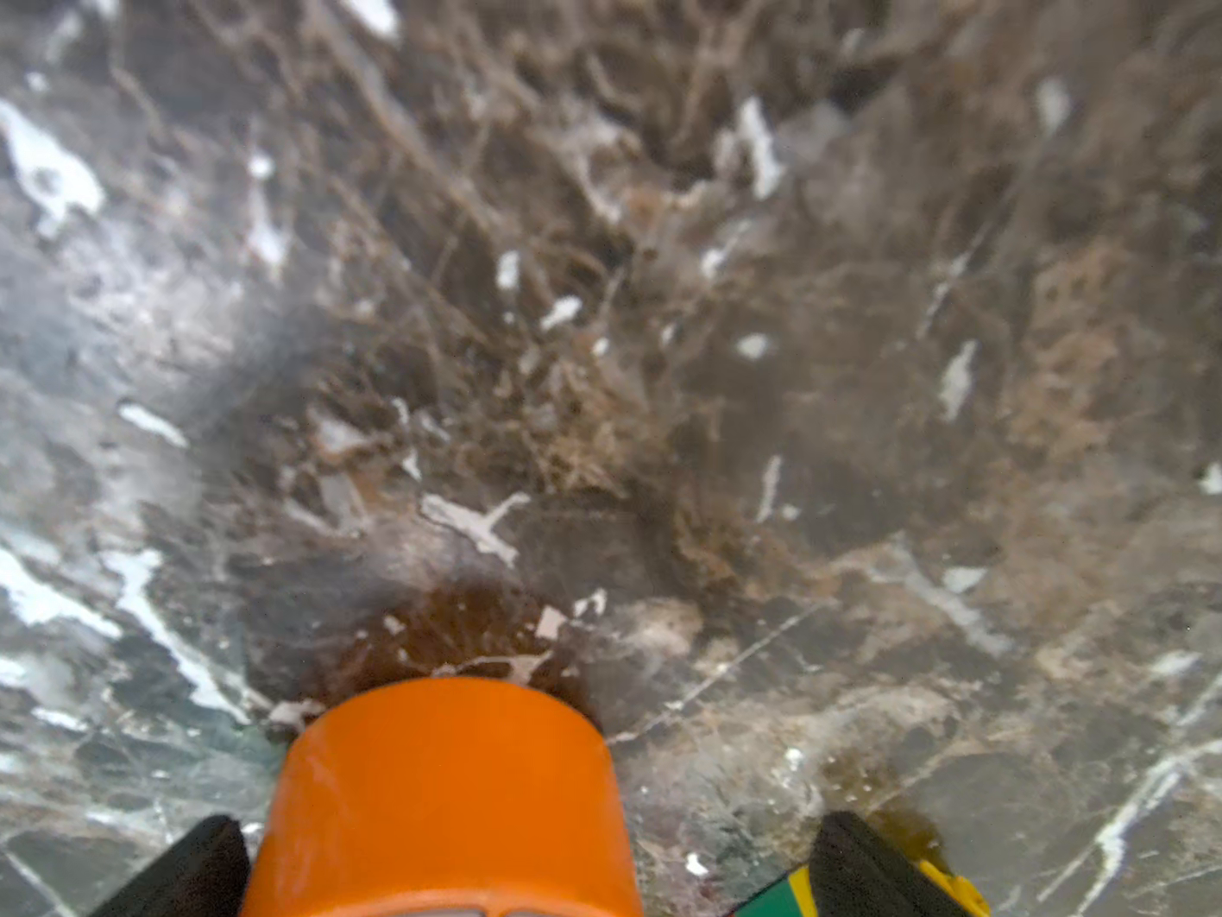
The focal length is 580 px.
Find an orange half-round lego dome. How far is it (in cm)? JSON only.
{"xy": [444, 879], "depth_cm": 7.3}
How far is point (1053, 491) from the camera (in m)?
0.089
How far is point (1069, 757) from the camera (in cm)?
13.0
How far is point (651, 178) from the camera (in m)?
0.061
